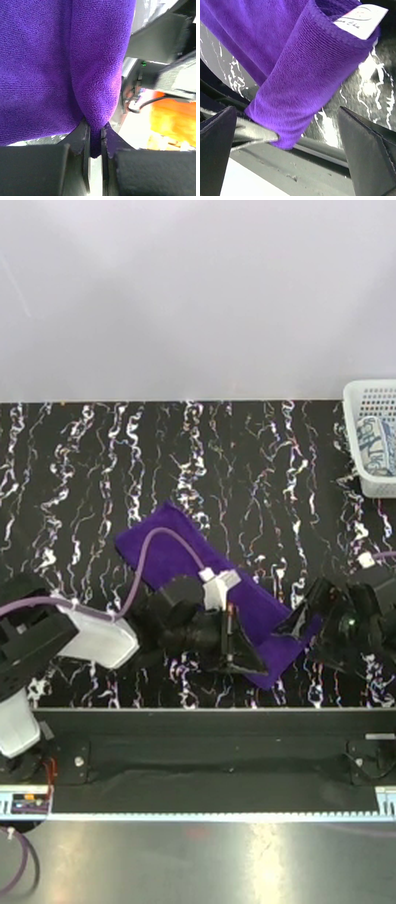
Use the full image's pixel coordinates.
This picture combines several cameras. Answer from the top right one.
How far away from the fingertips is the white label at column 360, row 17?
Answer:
3.3 inches
